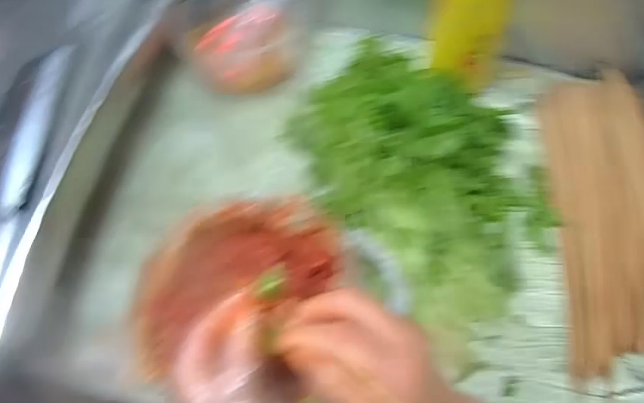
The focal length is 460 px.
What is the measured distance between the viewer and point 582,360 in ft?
1.290

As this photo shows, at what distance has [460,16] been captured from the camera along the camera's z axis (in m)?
0.473

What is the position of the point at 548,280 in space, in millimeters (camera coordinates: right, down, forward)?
(238, 81, 441)

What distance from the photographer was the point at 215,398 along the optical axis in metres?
0.279

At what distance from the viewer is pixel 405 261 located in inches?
16.92

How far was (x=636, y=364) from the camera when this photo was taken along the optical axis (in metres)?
0.384

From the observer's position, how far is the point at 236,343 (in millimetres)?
285

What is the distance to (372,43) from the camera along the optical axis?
0.565 m

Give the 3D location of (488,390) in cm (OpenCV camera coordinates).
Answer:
(15.4, 17.6, 38.7)

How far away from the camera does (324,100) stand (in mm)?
530

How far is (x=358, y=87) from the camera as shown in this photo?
0.521m

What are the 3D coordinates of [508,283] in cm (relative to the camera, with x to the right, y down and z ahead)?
(18.8, 8.2, 43.4)
